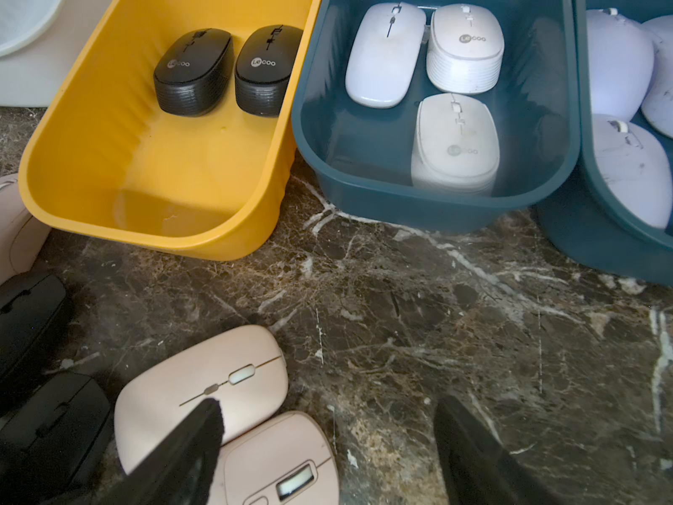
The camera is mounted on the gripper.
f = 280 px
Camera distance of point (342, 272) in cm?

20.9

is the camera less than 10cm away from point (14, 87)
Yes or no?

No.

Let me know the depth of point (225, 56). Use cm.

25.2

